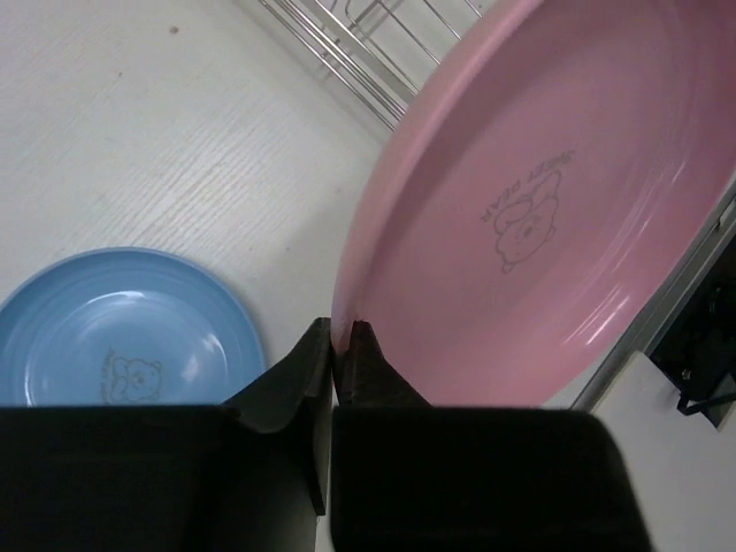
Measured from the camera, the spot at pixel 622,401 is 44 cm away.
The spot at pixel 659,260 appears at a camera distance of 22 cm.
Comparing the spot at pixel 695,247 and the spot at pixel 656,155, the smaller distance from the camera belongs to the spot at pixel 656,155.
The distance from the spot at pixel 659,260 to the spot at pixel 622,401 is 28 cm.
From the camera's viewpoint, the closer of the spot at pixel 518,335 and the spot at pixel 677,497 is the spot at pixel 518,335.
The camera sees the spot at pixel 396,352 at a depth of 16 cm.
